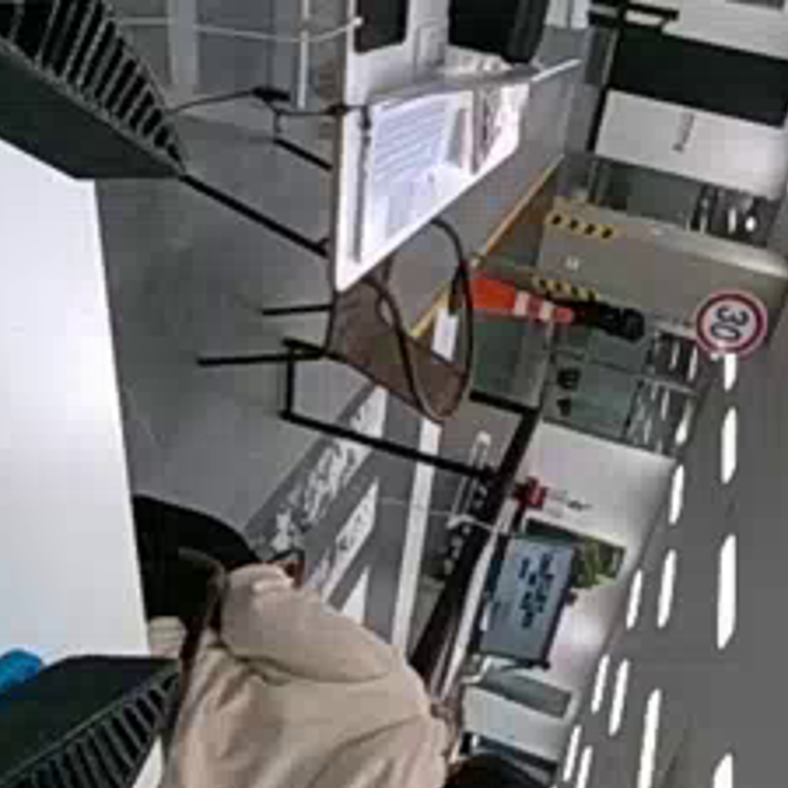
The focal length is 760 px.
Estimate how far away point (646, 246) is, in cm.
796.5
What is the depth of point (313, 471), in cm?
340.0
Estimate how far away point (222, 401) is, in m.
2.377
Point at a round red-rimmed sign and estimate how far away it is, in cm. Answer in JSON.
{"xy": [733, 313], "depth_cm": 483.1}
